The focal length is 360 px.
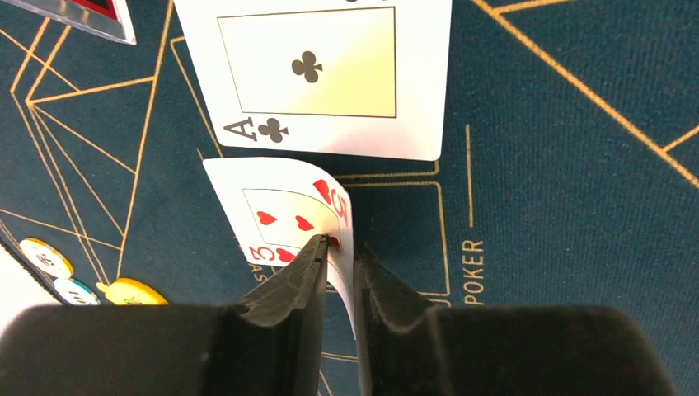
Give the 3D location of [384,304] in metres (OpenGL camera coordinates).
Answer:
(0.009, -0.023, -0.080)

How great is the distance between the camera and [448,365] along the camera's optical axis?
37 mm

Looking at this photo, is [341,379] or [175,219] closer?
[175,219]

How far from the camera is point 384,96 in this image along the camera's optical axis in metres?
0.113

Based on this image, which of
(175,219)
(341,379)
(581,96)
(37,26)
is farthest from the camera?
(341,379)

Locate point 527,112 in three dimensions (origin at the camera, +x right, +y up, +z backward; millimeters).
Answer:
(54, 26, -103)

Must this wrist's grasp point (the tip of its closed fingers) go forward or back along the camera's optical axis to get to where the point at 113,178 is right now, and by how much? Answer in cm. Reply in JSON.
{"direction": "forward", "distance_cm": 3.4}

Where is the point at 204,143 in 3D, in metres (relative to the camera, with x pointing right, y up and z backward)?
(-0.058, 0.024, -0.149)

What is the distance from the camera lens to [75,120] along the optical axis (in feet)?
0.543

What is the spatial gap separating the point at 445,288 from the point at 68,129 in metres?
0.193

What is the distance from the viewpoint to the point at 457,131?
11.3 cm

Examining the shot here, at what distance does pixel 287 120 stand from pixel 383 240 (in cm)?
6.2

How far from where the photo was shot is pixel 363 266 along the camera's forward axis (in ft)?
0.360

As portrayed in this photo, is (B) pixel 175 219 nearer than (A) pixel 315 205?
No

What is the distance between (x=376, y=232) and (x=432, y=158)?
0.138 ft

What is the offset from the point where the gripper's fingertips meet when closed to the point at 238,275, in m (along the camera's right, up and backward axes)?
(-0.056, -0.024, -0.050)

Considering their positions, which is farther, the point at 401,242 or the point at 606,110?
the point at 401,242

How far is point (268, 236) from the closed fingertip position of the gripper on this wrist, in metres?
0.040

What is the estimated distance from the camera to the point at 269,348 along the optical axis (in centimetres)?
5.6

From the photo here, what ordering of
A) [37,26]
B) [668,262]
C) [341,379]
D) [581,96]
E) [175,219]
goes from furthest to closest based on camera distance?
[341,379] > [175,219] > [37,26] > [668,262] > [581,96]

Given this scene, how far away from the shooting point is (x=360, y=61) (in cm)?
10.9

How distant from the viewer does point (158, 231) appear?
0.199m

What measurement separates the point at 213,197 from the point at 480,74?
0.410 ft

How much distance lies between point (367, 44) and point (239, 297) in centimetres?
16.5

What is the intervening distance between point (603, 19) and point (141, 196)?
20.0 centimetres

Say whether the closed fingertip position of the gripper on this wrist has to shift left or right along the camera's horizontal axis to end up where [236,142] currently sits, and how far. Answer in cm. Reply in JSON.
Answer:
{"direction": "left", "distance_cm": 4.0}

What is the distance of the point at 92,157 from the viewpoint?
17.8 centimetres
